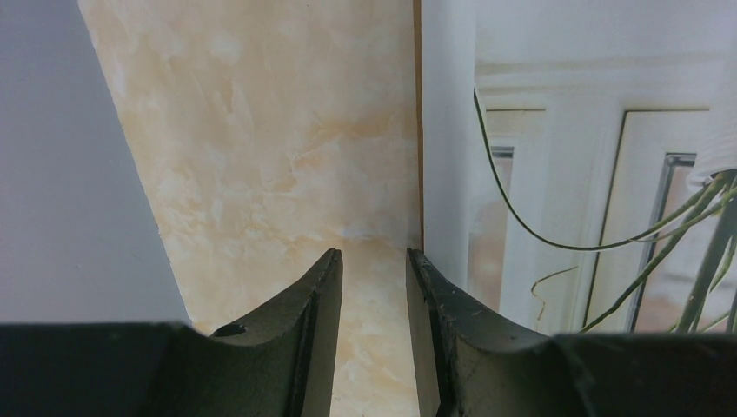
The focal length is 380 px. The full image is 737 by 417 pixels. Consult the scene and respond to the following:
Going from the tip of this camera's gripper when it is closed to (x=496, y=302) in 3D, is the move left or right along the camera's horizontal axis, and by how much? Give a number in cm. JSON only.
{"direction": "right", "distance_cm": 4.7}

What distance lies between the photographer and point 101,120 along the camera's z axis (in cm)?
20.9

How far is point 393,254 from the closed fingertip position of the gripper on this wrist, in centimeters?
1.0

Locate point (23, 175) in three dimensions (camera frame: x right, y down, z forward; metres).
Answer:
(-0.199, -0.018, 0.210)

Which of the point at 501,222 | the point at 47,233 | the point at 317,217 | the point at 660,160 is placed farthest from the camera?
the point at 47,233

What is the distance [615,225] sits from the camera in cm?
11.9

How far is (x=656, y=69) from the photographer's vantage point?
0.100 meters

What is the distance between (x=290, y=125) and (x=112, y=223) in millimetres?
165

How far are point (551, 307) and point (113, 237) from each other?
26.0 centimetres

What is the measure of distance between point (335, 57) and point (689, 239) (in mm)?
128

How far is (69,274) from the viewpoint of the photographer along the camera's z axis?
23.5 cm

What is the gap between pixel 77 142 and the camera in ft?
0.719

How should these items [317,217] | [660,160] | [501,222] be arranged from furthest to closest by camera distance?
1. [317,217]
2. [501,222]
3. [660,160]

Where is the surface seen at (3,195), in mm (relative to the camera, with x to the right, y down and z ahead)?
(-203, -7, 204)

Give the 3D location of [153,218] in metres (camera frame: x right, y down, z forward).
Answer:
(-0.131, 0.006, 0.221)

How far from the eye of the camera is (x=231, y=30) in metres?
0.152

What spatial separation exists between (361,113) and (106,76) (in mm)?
149

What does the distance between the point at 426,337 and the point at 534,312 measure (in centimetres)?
6.6

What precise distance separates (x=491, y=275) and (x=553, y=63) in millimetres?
76

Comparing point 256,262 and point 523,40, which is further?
point 256,262

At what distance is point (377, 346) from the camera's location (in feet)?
0.582

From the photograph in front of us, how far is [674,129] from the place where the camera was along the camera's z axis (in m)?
0.104

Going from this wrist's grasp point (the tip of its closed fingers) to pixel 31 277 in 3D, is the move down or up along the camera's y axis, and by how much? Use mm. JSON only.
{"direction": "down", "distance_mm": 22}

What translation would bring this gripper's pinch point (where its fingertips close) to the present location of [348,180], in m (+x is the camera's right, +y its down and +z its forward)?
(-0.011, -0.031, 0.004)

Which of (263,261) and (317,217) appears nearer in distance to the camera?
(317,217)

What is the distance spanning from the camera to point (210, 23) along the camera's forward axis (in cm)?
15.5
